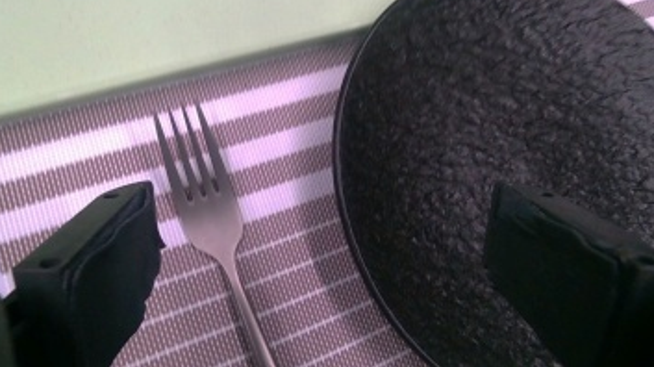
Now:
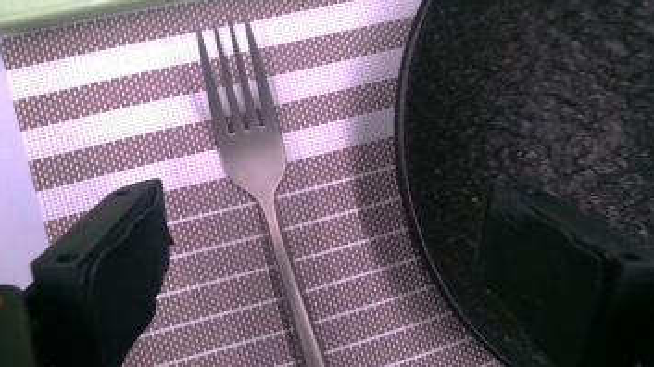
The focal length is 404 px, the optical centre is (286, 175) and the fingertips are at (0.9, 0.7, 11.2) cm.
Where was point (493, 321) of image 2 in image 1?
[447, 350]
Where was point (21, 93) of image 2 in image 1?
out of view
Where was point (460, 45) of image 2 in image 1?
[381, 109]
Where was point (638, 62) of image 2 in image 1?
[528, 112]
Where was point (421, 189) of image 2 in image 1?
[364, 235]
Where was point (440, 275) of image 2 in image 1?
[392, 312]
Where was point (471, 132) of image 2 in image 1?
[402, 181]
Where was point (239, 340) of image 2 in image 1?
out of view
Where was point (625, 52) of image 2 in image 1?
[516, 105]
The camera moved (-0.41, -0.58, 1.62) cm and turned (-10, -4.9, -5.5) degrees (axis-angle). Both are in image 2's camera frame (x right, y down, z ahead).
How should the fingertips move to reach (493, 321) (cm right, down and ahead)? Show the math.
Same point in image 1: (447, 350)
Lens distortion: small
With the camera's turn undone = (447, 350) rotated by (10, 4.9, 5.5) degrees = (463, 292)
Parallax in x = 463 - 493 = -30 px
Pixels from centre = 463 - 286 = 177 px
Depth = (focal length * move right - pixels from centre * move ahead) / parallax = (404 * (-0.41) - 177 * 1.62) / (-30) = (-165.64 - 286.74) / (-30) = -452.38 / (-30) = 15.1 cm
Right of the camera = (x - centre x) * depth / focal length = (493 - 286) * 15.1 / 404 = 7.7 cm
Down from the camera = (y - centre y) * depth / focal length = (321 - 175) * 15.1 / 404 = 5.5 cm
From the fingertips = (right, down, depth) - fingertips = (7.7, 5.5, 15.1) - (0.9, 0.7, 11.2) = (6.8, 4.8, 3.9) cm
Is that point where the fingertips would close? no
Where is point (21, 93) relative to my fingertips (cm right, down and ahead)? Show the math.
Same point in image 1: out of view, so can't triangulate
Depth by eye ≈ 14.5 cm
Right of the camera = (x - centre x) * depth / focal length = (21 - 286) * 14.5 / 404 = -9.5 cm
Down from the camera = (y - centre y) * depth / focal length = (93 - 175) * 14.5 / 404 = -2.9 cm
From the fingertips = (right, down, depth) - fingertips = (-9.5, -2.9, 14.5) - (0.9, 0.7, 11.2) = (-10.4, -3.6, 3.3) cm
Is that point where the fingertips would close? no
